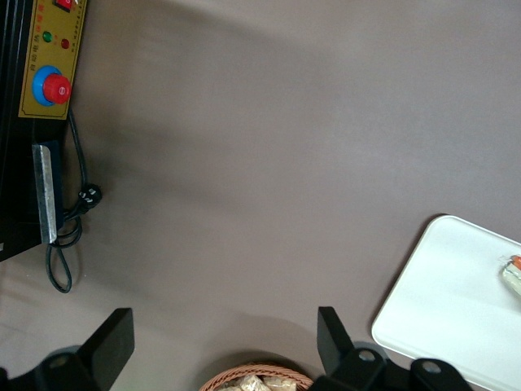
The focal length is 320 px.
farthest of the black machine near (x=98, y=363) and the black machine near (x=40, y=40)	the black machine near (x=40, y=40)
